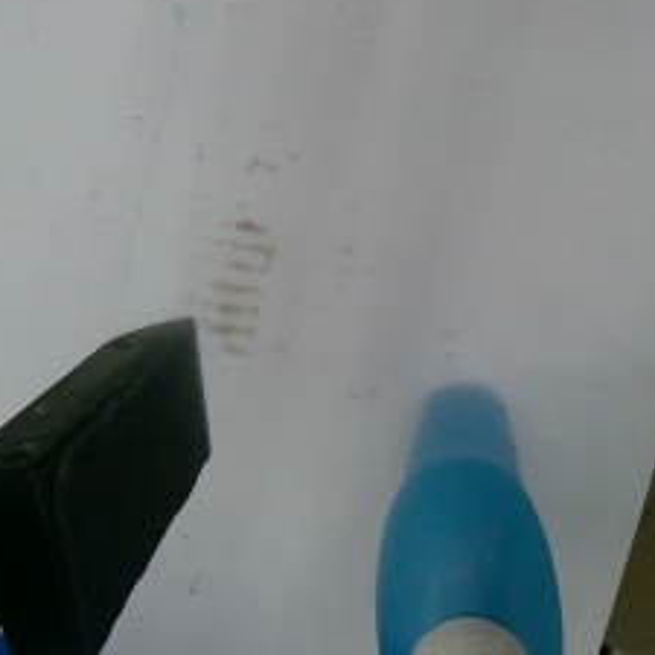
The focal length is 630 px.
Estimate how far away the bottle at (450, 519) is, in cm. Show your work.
Real span: about 4.4 cm
Opposite edges: (388, 519), (540, 519)
Span in the image = 540 - 388 = 152 px
Depth = focal length * real span / span in the image = 630 * 4.4 / 152 = 18.2 cm
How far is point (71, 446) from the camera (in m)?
0.07
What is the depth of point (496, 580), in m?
0.17
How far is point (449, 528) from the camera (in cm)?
17.5
